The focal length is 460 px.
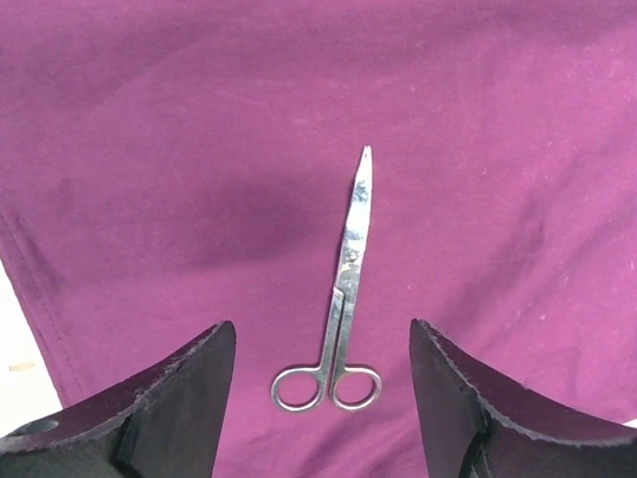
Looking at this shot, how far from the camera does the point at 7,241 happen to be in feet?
0.599

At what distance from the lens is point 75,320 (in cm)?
19.9

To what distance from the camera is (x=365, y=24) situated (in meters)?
0.171

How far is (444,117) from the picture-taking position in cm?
18.9

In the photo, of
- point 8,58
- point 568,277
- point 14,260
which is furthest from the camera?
point 568,277

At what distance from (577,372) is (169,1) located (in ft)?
0.887

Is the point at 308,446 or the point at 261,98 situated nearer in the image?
the point at 261,98

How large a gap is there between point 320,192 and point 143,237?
0.241ft

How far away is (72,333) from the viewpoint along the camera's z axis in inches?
7.92

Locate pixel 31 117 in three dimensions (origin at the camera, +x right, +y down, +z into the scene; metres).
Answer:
(-0.100, -0.042, 0.168)

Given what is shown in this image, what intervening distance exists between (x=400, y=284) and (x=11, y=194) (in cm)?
16.2

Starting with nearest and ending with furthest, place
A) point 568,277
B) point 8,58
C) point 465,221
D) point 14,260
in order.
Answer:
point 8,58 → point 14,260 → point 465,221 → point 568,277

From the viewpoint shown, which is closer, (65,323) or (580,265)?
(65,323)

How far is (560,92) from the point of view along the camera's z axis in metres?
0.191

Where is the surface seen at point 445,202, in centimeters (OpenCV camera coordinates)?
(5.7, -1.6, 20.4)

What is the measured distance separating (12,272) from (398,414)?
193 mm

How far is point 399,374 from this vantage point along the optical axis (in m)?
0.237

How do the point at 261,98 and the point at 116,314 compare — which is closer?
the point at 261,98

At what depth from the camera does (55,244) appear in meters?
0.186

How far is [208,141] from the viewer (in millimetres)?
179

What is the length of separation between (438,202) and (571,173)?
2.58 inches

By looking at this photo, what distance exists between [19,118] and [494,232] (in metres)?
0.197

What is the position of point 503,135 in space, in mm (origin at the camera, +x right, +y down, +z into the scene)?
(80, -45, 195)
